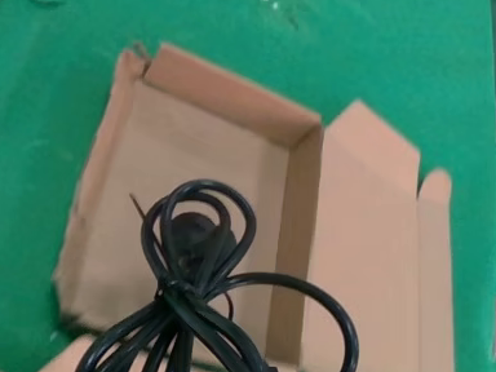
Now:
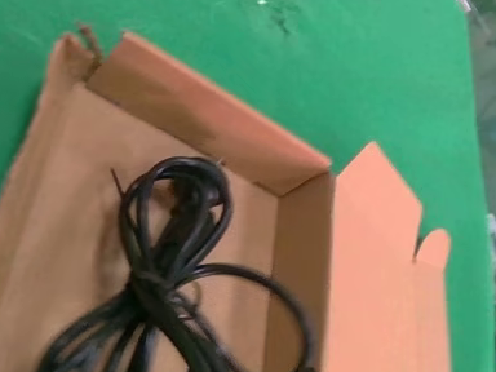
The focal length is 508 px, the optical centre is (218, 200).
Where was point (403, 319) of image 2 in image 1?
[402, 240]
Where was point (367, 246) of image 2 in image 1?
[359, 180]
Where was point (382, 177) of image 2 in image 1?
[371, 128]
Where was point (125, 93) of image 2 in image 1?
[168, 83]
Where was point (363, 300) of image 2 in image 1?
[354, 218]
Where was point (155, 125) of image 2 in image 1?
[191, 104]
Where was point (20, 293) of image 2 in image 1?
[108, 209]
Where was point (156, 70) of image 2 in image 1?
[184, 66]
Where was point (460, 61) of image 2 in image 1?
[478, 28]
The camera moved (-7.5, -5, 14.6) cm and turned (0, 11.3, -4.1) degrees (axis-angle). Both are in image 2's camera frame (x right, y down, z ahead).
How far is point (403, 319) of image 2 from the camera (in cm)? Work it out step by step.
Match in image 1: (402, 240)
Lens distortion: small
With the camera's turn undone = (402, 240) rotated by (0, -11.3, 4.1) degrees = (292, 247)
Shift in x = 292 - 403 = -111 px
Pixels from centre = 292 - 218 = 74 px
Depth = (focal length · move right - pixels from centre · move ahead) / shift = (508 · (-7.5) - 74 · 14.6) / (-111) = (-3810 - 1080.4) / (-111) = -4890.4 / (-111) = 44.1 cm
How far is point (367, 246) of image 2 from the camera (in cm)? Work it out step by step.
Match in image 1: (359, 180)
Lens distortion: small
With the camera's turn undone = (359, 180) rotated by (0, -11.3, 4.1) degrees = (257, 187)
Shift in x = 257 - 367 = -110 px
Pixels from centre = 257 - 218 = 39 px
Depth = (focal length · move right - pixels from centre · move ahead) / shift = (508 · (-7.5) - 39 · 14.6) / (-110) = (-3810 - 569.4) / (-110) = -4379.4 / (-110) = 39.8 cm
